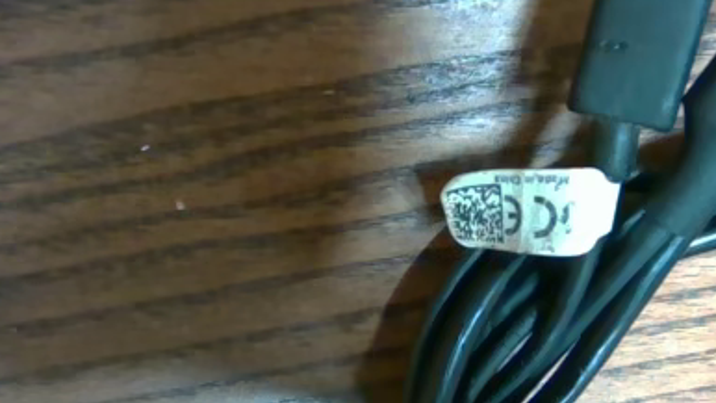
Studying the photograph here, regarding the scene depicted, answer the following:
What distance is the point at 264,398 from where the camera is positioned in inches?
3.92

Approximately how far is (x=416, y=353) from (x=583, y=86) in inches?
1.80

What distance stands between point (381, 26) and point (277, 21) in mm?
14

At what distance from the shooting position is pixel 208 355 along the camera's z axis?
0.319 feet

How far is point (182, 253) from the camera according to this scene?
92 mm

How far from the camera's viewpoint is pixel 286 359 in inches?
3.86

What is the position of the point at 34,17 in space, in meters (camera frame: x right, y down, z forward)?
(-0.041, -0.023, 0.083)

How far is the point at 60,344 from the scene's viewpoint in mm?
96

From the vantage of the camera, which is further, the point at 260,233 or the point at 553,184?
the point at 260,233

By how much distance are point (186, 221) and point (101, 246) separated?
13 mm

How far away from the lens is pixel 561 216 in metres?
0.07

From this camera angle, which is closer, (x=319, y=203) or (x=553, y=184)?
(x=553, y=184)

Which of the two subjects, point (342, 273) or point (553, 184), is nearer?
point (553, 184)

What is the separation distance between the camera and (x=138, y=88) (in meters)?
0.09

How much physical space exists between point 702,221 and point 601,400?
0.04 meters

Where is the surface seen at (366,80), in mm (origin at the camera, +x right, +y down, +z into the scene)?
(1, -17, 87)

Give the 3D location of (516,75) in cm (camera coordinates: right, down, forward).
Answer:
(2.3, -1.8, 8.7)

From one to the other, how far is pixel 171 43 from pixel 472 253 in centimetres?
5.0

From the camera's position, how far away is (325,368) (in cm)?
9.9

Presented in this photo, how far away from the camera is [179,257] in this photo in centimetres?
9.2
